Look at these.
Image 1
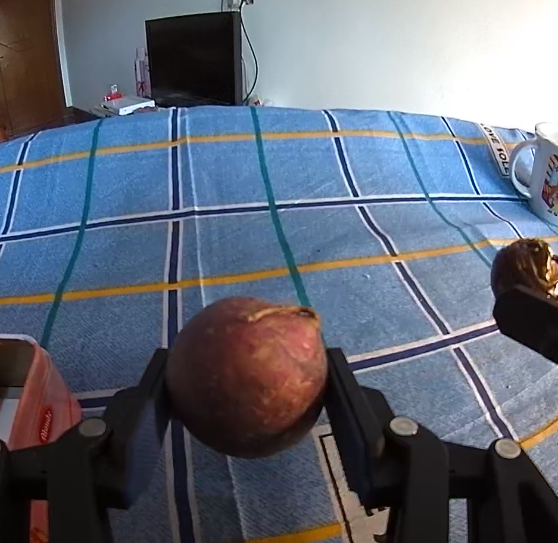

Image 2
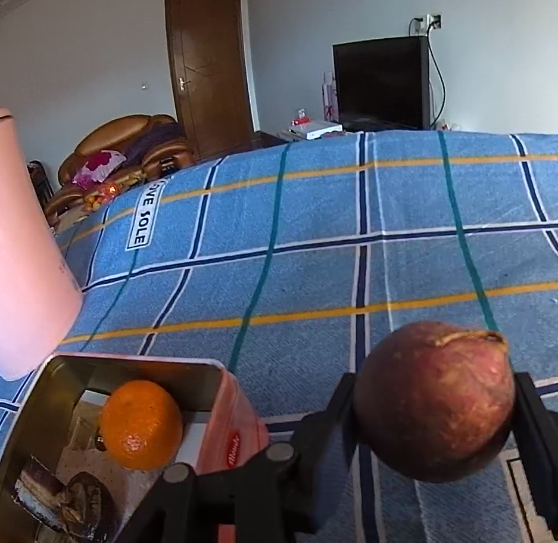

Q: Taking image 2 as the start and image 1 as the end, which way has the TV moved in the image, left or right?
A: Left
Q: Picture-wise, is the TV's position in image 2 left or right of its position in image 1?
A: Right
